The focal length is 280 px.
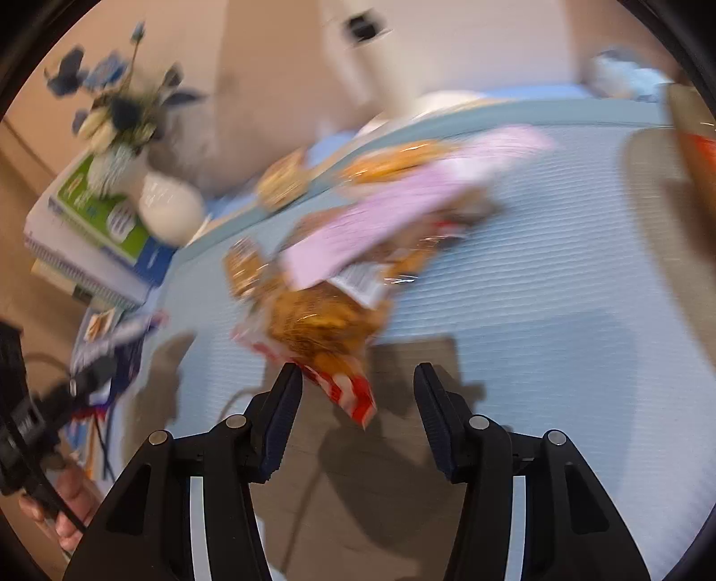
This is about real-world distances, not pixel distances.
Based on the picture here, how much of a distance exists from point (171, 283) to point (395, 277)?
329mm

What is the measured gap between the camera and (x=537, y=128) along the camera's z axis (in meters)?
0.153

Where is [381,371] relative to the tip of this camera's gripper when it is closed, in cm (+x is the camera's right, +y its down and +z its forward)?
(1.2, 0.0, 0.7)

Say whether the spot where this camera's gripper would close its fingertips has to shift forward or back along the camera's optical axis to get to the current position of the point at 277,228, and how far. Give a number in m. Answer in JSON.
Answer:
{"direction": "forward", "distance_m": 0.116}

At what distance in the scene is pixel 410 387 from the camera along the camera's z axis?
125mm

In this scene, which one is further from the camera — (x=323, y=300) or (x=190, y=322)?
(x=190, y=322)

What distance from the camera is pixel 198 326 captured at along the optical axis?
0.233 metres

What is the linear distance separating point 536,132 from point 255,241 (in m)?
0.271

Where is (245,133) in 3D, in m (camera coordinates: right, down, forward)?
(-0.164, -0.248, 0.334)

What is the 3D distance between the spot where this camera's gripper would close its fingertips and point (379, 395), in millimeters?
16

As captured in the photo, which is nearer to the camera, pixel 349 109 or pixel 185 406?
pixel 185 406

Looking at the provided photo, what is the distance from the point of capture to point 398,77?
0.674ft

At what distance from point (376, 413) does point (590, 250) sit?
14.4 centimetres

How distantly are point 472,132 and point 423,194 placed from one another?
13.7cm

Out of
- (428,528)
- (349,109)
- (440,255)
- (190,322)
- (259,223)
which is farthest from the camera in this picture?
(349,109)

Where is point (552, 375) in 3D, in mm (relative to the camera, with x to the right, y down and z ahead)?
(87, 34, 95)

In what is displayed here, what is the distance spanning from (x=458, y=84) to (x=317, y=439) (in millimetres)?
391

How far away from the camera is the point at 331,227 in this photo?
0.110 m

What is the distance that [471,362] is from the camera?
11.7 cm

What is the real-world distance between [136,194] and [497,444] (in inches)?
18.28

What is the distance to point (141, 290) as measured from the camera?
1.265 ft

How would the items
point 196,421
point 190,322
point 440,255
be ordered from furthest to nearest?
point 190,322 → point 196,421 → point 440,255

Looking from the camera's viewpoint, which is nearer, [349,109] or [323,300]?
[323,300]

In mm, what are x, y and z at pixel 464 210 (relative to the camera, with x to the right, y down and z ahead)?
(55, -44, 126)

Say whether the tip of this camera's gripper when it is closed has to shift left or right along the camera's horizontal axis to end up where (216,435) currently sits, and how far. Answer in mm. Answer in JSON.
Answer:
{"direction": "left", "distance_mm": 43}

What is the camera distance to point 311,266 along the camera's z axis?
109 millimetres

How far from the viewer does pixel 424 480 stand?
99 mm
